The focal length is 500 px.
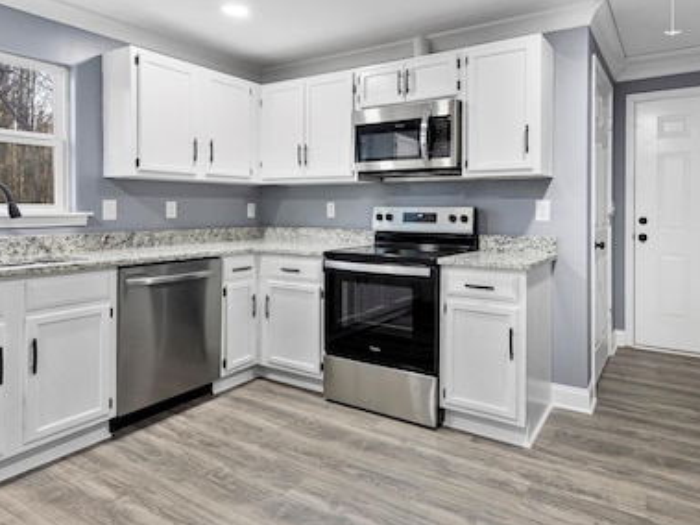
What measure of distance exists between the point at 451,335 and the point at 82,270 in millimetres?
1896

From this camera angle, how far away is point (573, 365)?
2.97 meters

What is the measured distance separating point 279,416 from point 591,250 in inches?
82.3

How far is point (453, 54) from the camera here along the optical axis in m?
2.87

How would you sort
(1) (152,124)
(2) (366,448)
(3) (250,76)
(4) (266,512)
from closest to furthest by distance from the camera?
(4) (266,512)
(2) (366,448)
(1) (152,124)
(3) (250,76)

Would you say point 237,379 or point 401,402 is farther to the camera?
point 237,379

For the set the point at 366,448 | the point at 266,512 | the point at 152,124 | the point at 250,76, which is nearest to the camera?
the point at 266,512

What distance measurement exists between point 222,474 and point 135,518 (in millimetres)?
390

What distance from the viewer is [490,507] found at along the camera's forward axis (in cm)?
207

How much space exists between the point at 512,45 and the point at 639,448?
2243 millimetres

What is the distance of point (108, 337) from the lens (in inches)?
108

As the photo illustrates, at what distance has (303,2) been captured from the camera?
2.83 m

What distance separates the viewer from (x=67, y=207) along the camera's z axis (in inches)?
124

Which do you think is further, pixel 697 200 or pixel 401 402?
pixel 697 200

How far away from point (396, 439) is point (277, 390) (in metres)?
1.03

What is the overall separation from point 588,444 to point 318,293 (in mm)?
1736

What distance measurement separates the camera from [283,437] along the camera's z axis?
9.07 feet

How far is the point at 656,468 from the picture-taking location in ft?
7.48

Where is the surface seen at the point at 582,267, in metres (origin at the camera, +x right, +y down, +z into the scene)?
(1.40, 0.02, 2.87)

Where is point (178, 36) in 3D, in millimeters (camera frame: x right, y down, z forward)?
(-1181, -1585, 3458)

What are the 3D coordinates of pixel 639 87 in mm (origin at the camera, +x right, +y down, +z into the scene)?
(2396, -1439, 3786)

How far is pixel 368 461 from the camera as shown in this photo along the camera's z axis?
8.13 ft

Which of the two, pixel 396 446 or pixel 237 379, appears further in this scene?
pixel 237 379
